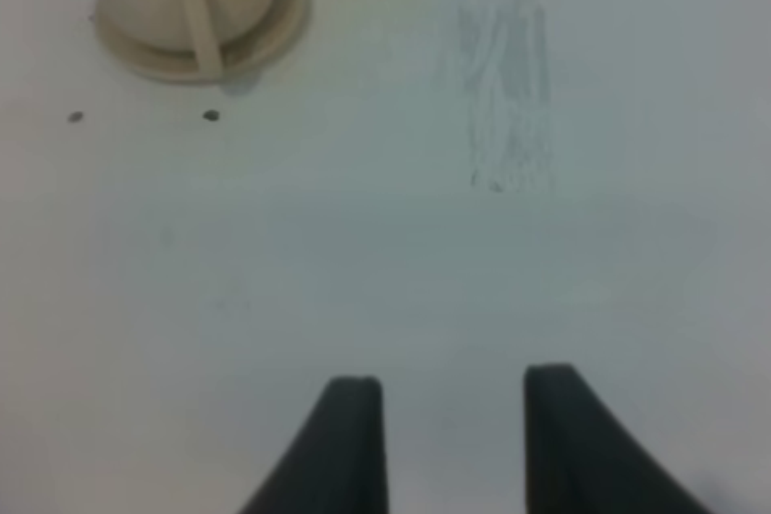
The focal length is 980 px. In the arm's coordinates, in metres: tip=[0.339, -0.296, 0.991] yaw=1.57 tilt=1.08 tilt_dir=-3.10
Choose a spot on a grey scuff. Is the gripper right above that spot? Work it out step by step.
Grey scuff: pixel (503, 88)
Going straight down, the gripper lands: below the image
Gap right in the image ~ 0.038 m
Gap up in the image ~ 0.282 m
Image right, in the arm's axes = (cos(yaw), sin(yaw)) = (cos(1.57), sin(1.57)) = (0.001, 1.000)
Image up, in the arm's axes = (-sin(yaw), cos(yaw)) = (-1.000, 0.001)
Move = gap right * image right + gap up * image up = 0.038 * (0.001, 1.000) + 0.282 * (-1.000, 0.001) = (-0.282, 0.038) m
Goal = tip + move = (0.339, -0.296) + (-0.282, 0.038) = (0.057, -0.258) m
Length of the move = sqrt((-0.282)**2 + 0.038**2) = 0.285 m
Lined up (within 0.02 m)? 0.285 >= 0.02, so no
